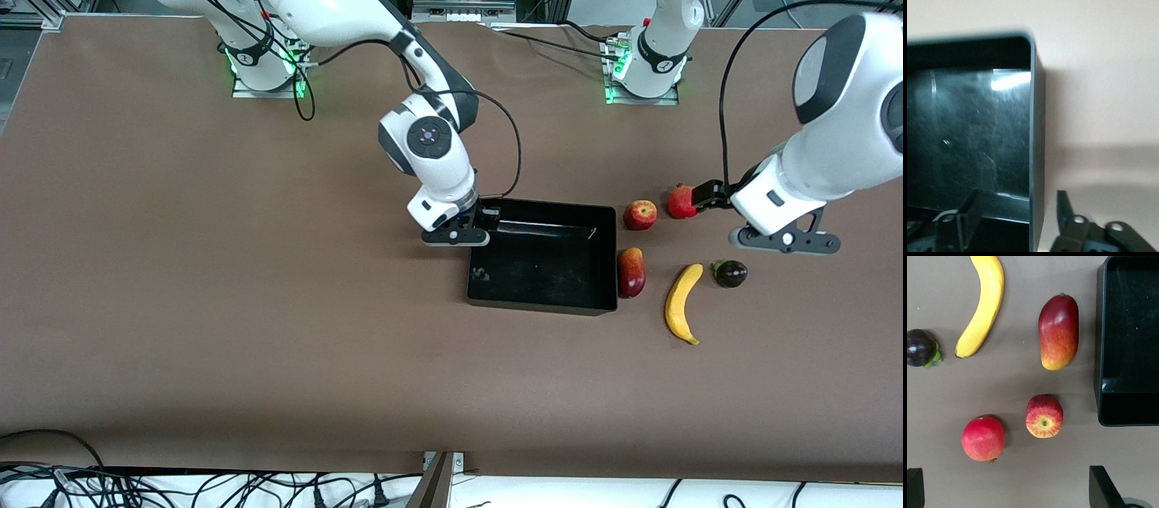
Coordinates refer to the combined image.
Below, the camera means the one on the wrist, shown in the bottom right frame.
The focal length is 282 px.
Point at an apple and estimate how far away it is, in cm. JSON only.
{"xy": [1043, 415], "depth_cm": 46.0}
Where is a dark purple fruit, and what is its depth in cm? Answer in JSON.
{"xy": [919, 348], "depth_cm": 44.8}
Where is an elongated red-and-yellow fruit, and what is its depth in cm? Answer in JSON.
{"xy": [1058, 331], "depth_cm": 42.0}
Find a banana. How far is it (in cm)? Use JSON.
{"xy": [982, 295], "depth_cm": 43.0}
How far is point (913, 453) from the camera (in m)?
0.573
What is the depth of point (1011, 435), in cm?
54.5
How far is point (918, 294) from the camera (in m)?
0.470
